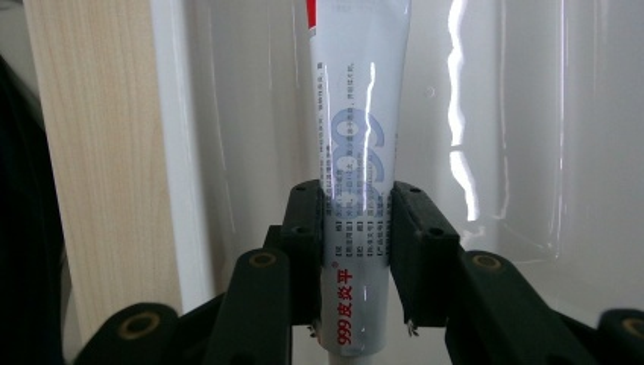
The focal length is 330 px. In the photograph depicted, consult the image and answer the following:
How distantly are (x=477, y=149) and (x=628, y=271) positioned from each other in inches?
4.71

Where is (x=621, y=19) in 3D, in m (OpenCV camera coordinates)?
(0.169, -0.092, 0.184)

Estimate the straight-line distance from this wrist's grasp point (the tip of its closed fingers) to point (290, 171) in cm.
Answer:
9.1

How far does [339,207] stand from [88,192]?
0.186m

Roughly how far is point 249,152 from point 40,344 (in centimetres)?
27.2

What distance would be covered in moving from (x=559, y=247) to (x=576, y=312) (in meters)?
0.044

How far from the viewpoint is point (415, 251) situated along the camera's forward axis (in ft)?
0.250

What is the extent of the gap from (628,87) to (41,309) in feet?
1.490

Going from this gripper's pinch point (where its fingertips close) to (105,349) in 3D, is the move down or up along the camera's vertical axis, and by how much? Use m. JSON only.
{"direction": "down", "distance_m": 0.018}

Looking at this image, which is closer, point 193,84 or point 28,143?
point 193,84

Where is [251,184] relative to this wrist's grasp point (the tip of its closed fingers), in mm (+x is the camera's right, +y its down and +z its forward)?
(-51, -7, 87)

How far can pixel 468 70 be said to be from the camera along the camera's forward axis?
18.9 centimetres

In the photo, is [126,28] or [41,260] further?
[41,260]

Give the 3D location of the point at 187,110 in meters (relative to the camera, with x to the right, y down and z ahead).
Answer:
(-0.079, -0.044, 0.196)

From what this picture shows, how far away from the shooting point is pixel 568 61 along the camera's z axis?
18.7cm

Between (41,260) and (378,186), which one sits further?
(41,260)

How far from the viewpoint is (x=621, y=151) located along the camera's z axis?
0.192 metres

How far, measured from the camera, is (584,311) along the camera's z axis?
0.203 metres

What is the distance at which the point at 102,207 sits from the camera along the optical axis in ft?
0.667

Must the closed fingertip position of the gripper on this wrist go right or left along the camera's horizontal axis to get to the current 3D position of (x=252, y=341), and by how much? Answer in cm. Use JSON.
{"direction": "left", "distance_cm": 1.9}

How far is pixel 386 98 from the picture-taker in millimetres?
86

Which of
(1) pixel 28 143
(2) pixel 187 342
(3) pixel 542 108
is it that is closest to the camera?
(2) pixel 187 342

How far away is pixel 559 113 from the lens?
7.49 inches

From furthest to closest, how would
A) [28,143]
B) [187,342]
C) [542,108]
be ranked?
[28,143], [542,108], [187,342]

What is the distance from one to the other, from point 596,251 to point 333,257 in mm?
196

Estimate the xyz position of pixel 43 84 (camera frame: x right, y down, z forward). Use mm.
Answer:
(-167, -60, 196)

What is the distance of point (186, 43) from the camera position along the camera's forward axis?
19.2 cm
